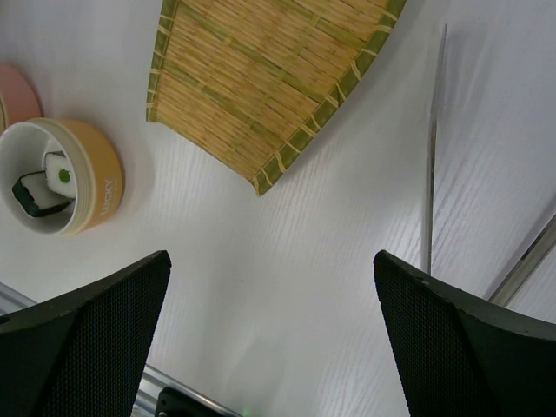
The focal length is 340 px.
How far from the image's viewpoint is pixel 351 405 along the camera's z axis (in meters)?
0.329

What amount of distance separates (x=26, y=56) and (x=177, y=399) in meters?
0.414

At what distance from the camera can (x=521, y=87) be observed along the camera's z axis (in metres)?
0.226

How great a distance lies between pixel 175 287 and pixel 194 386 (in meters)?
0.125

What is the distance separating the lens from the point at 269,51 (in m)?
0.265

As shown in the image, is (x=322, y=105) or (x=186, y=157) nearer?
(x=322, y=105)

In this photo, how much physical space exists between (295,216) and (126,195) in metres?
0.185

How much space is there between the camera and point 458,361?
81 millimetres

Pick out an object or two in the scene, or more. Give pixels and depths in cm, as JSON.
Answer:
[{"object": "orange bowl", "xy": [105, 182], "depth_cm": 32.6}]

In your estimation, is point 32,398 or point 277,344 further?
point 277,344

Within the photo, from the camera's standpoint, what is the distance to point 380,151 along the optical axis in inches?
10.44

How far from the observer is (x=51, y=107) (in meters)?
0.362

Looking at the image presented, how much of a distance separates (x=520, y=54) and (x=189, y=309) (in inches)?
14.20

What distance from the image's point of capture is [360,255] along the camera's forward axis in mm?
290

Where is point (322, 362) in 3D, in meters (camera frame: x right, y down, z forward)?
(0.043, 0.147, 0.328)

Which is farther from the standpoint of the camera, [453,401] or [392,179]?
[392,179]

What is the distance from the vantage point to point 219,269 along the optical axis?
342 millimetres

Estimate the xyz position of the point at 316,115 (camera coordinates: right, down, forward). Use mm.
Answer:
(28, -69, 245)
